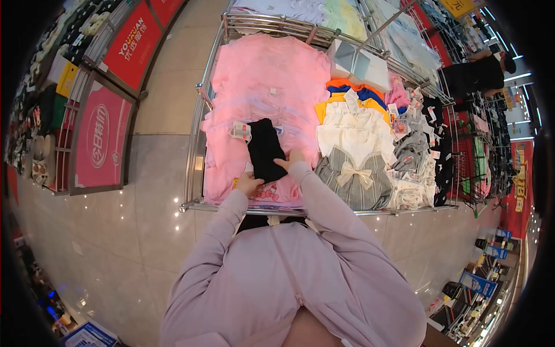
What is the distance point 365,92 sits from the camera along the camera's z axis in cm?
64.1

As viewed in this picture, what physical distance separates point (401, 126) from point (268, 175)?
0.644m

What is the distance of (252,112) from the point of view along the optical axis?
57.7 cm

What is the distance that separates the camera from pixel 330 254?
1.025 ft

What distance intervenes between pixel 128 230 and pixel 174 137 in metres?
0.972

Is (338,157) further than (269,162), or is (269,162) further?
(338,157)

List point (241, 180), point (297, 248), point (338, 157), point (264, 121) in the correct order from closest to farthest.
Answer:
point (297, 248) → point (241, 180) → point (264, 121) → point (338, 157)

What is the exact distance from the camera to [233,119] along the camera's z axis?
564mm

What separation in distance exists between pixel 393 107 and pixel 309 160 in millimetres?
521

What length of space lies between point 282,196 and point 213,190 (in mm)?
228

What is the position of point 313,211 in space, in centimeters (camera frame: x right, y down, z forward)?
(9.0, 9.0, 43.0)

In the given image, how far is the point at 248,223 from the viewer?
123.5 centimetres

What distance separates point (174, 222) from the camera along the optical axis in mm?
1292

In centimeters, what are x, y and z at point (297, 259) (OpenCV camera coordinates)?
(3.9, 16.1, 31.1)

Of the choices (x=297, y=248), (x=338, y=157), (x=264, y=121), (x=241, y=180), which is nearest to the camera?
(x=297, y=248)

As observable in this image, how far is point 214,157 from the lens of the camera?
1.835 feet

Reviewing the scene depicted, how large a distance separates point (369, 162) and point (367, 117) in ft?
0.620

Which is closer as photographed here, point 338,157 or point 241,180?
point 241,180

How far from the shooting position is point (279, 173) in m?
0.596

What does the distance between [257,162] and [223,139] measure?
138 millimetres

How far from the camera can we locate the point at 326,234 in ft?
1.290

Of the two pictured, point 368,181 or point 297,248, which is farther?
point 368,181

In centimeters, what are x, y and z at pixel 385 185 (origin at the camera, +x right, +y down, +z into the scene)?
(46.0, 4.6, 65.2)
